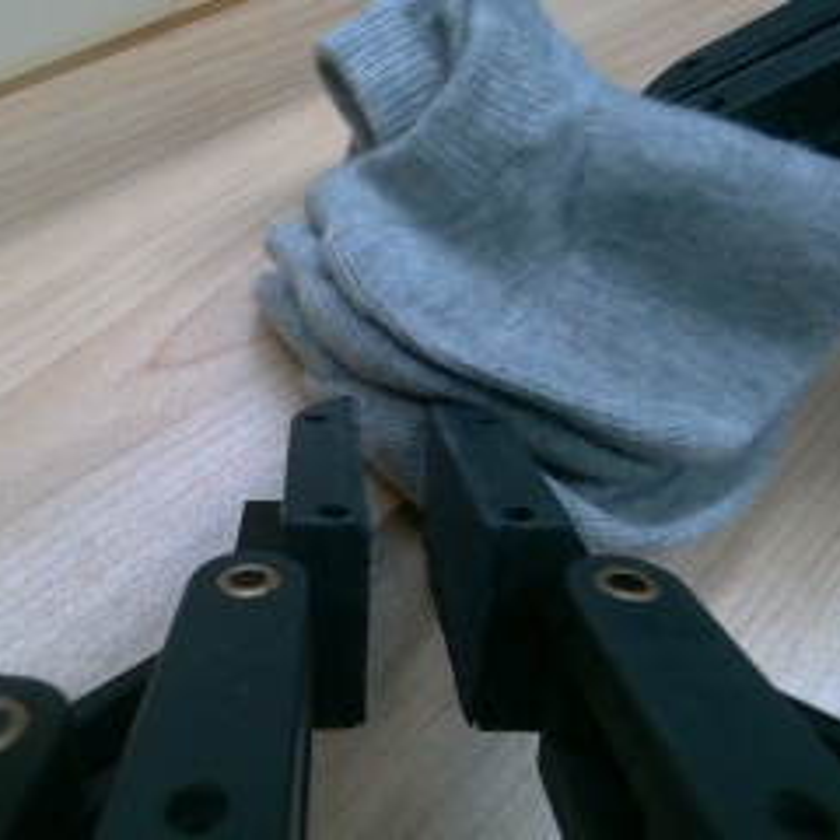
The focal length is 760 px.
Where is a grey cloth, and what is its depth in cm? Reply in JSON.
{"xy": [579, 260], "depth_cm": 9.9}
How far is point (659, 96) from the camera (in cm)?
11.9
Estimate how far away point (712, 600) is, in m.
0.113
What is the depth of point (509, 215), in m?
0.097
